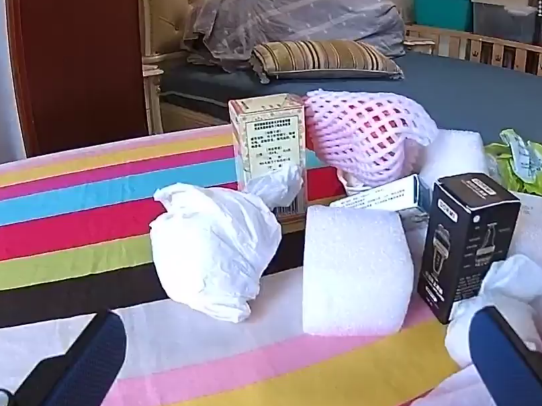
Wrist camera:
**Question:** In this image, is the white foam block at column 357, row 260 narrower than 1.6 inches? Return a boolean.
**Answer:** False

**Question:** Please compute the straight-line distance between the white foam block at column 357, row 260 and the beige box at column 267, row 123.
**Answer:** Roughly 5.3 inches.

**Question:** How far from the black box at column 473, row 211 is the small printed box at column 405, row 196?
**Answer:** Roughly 2.7 inches.

